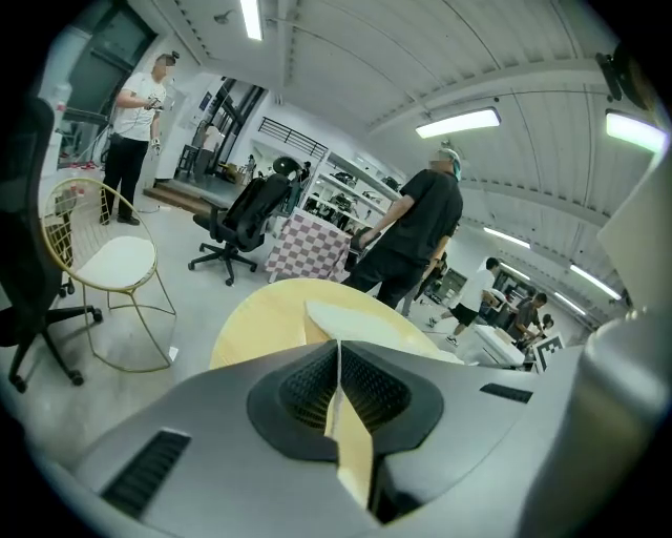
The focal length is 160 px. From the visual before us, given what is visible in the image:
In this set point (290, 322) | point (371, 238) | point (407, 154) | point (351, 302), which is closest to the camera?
point (290, 322)

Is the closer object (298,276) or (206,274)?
(206,274)

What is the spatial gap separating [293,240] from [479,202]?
14.213 feet

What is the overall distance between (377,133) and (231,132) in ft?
19.008

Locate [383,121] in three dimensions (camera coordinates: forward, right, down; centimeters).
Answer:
(215.8, 82.1, -253.1)

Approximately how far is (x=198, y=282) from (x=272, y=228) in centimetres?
216.1

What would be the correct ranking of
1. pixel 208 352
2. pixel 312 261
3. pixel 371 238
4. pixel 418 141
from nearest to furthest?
pixel 208 352, pixel 371 238, pixel 312 261, pixel 418 141

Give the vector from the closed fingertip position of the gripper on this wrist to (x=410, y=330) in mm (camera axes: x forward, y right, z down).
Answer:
(364, 233, 163)

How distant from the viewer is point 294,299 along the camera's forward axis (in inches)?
13.27

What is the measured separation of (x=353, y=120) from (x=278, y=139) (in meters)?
5.781

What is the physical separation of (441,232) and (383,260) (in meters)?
0.433

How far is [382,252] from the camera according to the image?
1025 mm

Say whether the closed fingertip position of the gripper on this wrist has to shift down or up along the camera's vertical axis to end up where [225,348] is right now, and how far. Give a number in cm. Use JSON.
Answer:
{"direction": "down", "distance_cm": 5.5}

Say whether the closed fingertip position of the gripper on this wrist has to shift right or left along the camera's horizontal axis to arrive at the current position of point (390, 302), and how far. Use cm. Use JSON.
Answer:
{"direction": "right", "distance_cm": 39.4}

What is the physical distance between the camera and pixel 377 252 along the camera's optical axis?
104.8 centimetres

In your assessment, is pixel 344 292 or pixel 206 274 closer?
pixel 344 292

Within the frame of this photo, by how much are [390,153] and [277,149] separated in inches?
242.42

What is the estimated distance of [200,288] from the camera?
0.996 metres

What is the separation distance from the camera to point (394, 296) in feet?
3.695

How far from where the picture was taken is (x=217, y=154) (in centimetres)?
434.8

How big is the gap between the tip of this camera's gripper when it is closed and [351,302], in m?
0.357

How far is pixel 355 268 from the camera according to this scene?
3.755ft

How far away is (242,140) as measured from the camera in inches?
209.48

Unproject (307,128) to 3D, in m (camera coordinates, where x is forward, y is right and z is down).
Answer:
(6.206, -1.446, -6.605)

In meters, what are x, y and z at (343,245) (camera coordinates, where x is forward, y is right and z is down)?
(1.563, 0.068, -0.197)

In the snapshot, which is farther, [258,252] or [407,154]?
[407,154]

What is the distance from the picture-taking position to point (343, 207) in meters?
2.848
